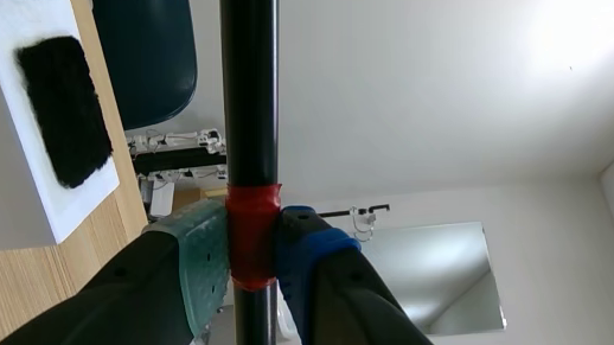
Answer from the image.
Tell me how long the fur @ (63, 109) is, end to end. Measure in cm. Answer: 9.2
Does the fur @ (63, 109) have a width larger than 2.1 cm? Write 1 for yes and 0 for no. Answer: 1
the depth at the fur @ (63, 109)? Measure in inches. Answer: 11.8
